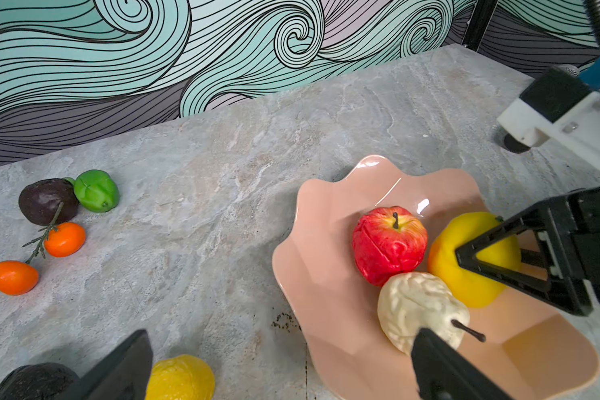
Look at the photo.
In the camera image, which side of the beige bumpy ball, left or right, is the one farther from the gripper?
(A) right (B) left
A

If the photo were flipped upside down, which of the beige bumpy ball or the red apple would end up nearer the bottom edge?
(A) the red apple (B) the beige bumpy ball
A

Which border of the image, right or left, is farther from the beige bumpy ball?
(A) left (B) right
A

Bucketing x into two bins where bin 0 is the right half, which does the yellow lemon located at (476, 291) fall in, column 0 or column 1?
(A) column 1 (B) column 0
B

